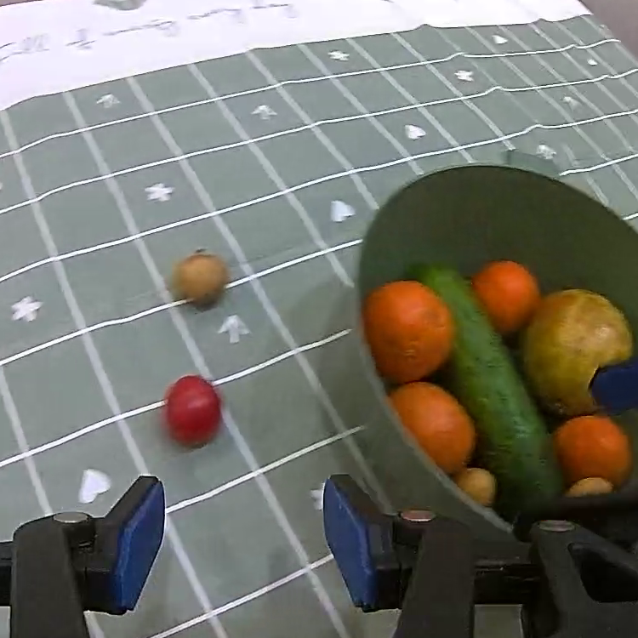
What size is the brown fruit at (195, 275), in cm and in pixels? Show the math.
Actual span ≈ 2.7 cm
Endpoints: (174, 265), (224, 290)
Span in the image = √((224 - 174)² + (290 - 265)²) = 56 px
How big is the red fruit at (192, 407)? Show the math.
Actual span ≈ 3.1 cm
Endpoints: (192, 375), (192, 446)
Span in the image = 446 - 375 = 71 px
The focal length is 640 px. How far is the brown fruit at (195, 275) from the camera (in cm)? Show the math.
Depth = focal length · actual span / span in the image = 640 · 2.7 / 56 = 30.9 cm
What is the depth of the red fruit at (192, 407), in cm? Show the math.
Depth = focal length · actual span / span in the image = 640 · 3.1 / 71 = 27.9 cm
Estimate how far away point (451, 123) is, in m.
0.427
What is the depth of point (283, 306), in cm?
32.8
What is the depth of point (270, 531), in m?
0.267
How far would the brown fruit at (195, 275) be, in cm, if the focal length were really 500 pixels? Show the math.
Depth = focal length · actual span / span in the image = 500 · 2.7 / 56 = 24.1 cm
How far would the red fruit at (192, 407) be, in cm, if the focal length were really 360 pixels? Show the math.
Depth = focal length · actual span / span in the image = 360 · 3.1 / 71 = 15.7 cm
